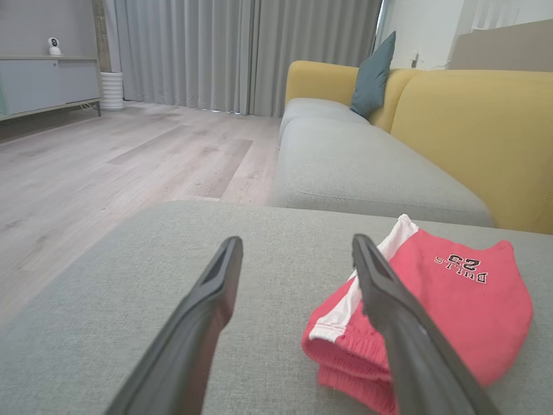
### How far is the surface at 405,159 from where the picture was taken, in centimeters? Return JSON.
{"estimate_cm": 92.2}

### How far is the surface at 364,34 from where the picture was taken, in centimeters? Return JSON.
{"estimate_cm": 324.7}

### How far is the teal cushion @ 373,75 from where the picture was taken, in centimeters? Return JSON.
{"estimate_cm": 176.3}

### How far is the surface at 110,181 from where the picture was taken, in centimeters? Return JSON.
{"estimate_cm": 144.0}

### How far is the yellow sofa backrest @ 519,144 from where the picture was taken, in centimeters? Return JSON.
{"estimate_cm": 66.3}

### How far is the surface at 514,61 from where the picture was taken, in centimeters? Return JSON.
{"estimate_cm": 110.7}

